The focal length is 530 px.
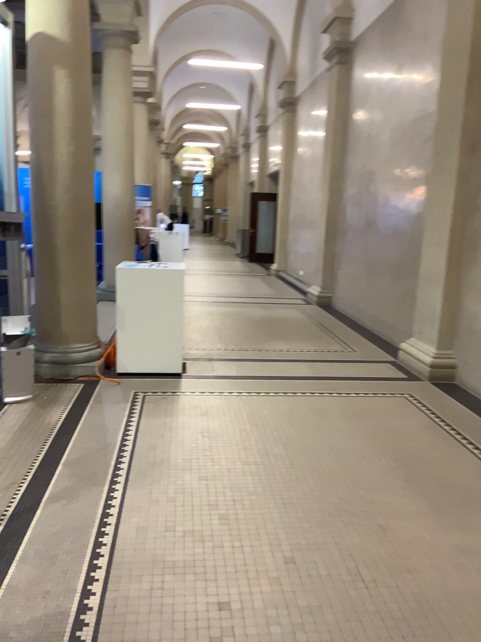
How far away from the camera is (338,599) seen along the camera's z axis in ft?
6.98

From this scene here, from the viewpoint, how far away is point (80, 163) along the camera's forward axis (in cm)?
455

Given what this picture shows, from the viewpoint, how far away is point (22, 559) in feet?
7.48

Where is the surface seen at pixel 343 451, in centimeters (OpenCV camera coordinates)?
(68, 90, 349)

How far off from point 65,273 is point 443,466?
3376 mm

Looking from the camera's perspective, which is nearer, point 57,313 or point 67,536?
point 67,536

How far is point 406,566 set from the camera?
92.4 inches

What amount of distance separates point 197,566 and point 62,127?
3.66 meters

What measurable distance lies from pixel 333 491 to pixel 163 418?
1.46m

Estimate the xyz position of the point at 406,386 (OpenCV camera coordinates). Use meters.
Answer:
(1.52, 0.66, 4.86)

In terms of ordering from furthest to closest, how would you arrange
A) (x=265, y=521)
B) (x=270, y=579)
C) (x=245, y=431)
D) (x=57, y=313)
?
(x=57, y=313)
(x=245, y=431)
(x=265, y=521)
(x=270, y=579)

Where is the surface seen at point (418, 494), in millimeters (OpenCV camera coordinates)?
(1003, 1009, 2977)

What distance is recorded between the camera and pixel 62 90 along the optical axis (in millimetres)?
4422

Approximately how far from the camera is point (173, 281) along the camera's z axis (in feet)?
15.6

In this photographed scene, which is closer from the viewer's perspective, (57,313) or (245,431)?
(245,431)

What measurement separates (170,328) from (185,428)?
1.31 meters

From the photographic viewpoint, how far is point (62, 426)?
3689mm

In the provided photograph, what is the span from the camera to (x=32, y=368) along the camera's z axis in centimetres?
433

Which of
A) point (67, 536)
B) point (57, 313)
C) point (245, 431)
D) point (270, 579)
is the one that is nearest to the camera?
point (270, 579)

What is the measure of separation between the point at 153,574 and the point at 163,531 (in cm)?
30

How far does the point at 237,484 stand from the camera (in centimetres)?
300

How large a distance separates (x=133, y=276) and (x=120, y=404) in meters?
1.18

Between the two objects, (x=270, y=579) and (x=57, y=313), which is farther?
(x=57, y=313)
